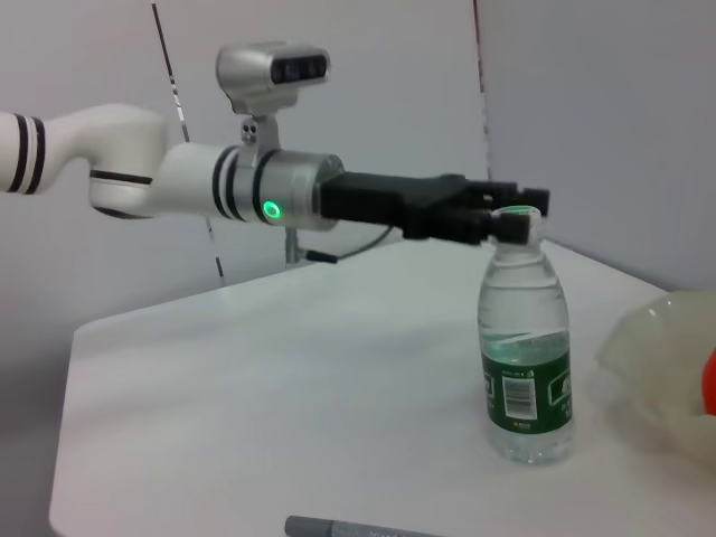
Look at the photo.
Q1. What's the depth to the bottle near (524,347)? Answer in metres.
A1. 0.443 m

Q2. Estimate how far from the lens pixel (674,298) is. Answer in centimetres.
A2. 55.3 cm

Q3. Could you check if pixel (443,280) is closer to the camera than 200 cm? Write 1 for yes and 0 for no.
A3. 1

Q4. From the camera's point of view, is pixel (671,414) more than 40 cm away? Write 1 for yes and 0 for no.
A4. 1

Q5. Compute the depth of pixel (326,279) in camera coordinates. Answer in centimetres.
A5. 87.7 cm

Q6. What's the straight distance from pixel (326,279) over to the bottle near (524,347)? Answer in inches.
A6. 18.2 in

